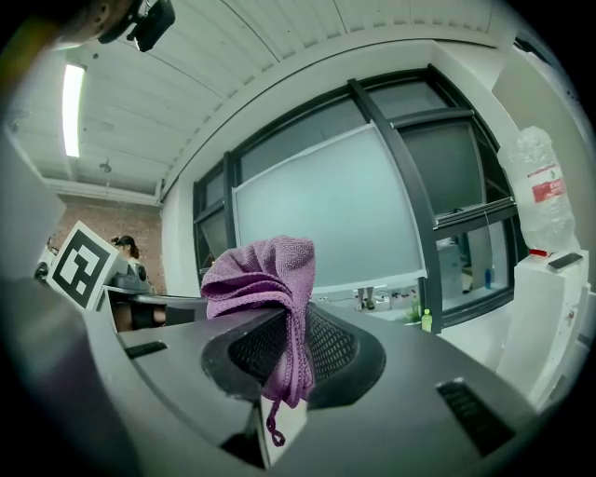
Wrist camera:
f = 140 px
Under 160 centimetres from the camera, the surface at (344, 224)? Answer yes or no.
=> Yes.
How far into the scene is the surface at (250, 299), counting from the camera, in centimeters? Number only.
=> 8.6
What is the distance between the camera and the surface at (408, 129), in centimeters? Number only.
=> 72.6
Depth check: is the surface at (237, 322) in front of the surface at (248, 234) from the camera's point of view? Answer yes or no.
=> Yes.
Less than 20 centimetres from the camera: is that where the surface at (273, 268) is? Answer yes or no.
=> Yes.
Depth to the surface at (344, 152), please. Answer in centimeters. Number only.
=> 100.7
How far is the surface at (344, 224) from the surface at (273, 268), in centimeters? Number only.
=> 97.9
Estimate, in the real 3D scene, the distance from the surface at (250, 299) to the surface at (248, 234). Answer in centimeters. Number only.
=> 144.3
